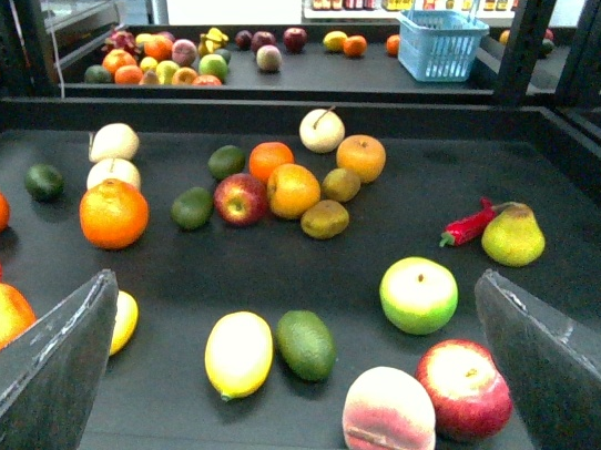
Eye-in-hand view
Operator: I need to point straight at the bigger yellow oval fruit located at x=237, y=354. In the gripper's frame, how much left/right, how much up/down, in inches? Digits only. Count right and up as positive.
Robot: [-1.1, -11.5]
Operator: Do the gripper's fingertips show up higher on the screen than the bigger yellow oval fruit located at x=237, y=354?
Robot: yes
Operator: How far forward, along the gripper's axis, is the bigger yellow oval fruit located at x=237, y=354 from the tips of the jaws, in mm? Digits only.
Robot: 222
